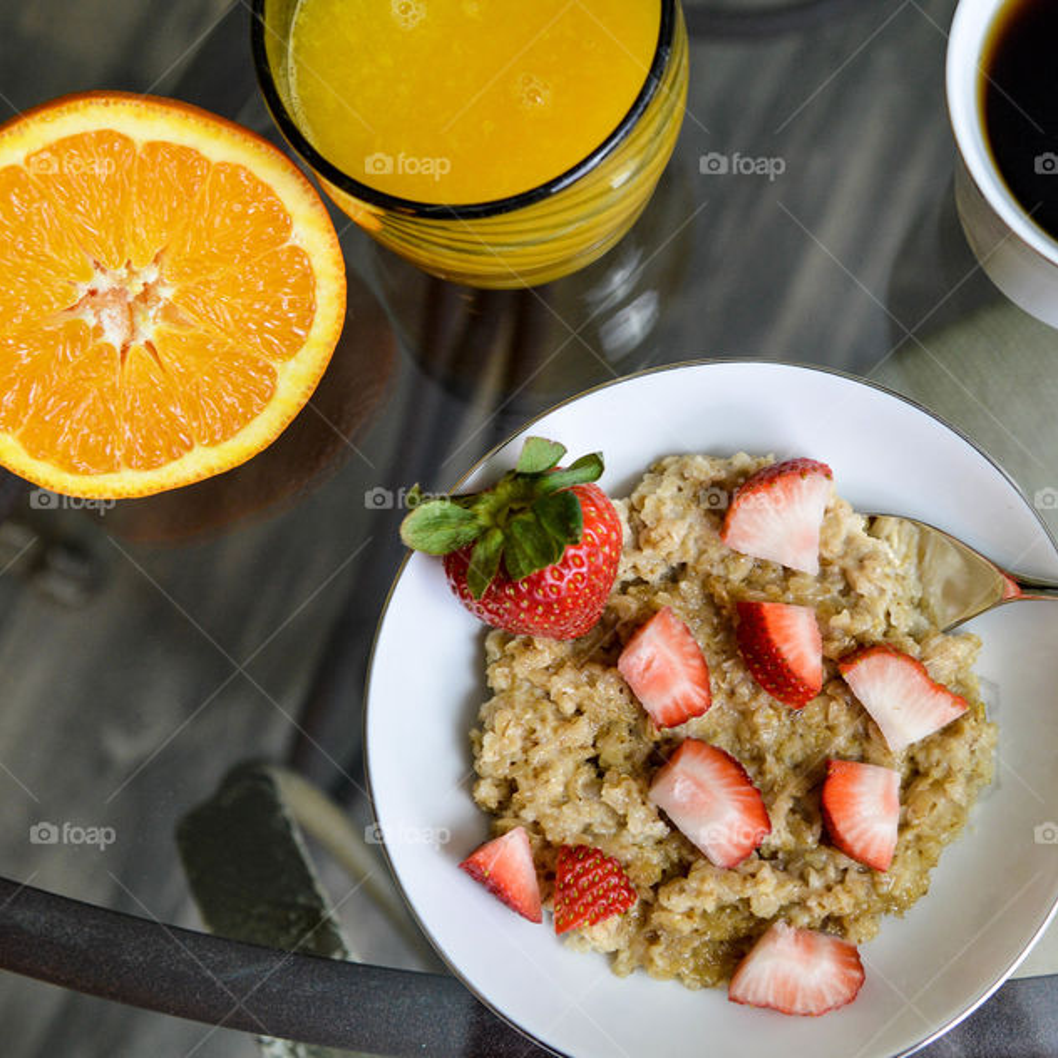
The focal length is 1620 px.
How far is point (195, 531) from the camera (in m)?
0.415
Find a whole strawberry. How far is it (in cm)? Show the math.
Location: (528, 544)
Edges: (404, 538), (620, 549)
Size in the image = sqrt((620 - 404)**2 + (549 - 538)**2) = 216 px
Real size ~ 4.6 cm
Depth = focal length * real size / size in the image = 1620 * 4.6 / 216 = 34.5 cm
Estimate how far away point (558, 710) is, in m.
0.360
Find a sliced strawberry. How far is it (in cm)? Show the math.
Location: (712, 802)
Edges: (672, 754), (750, 851)
Size in the image = sqrt((750 - 672)**2 + (851 - 754)**2) = 124 px
Real size ~ 2.7 cm
Depth = focal length * real size / size in the image = 1620 * 2.7 / 124 = 35.3 cm
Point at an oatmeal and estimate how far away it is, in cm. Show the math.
Location: (616, 752)
Edges: (536, 847), (923, 616)
Size in the image = sqrt((923 - 536)**2 + (847 - 616)**2) = 451 px
Real size ~ 10.0 cm
Depth = focal length * real size / size in the image = 1620 * 10.0 / 451 = 35.9 cm
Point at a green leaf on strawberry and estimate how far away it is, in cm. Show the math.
Location: (509, 518)
Edges: (416, 549), (603, 471)
Size in the image = sqrt((603 - 416)**2 + (549 - 471)**2) = 203 px
Real size ~ 4.3 cm
Depth = focal length * real size / size in the image = 1620 * 4.3 / 203 = 34.3 cm
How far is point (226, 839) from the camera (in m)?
0.404
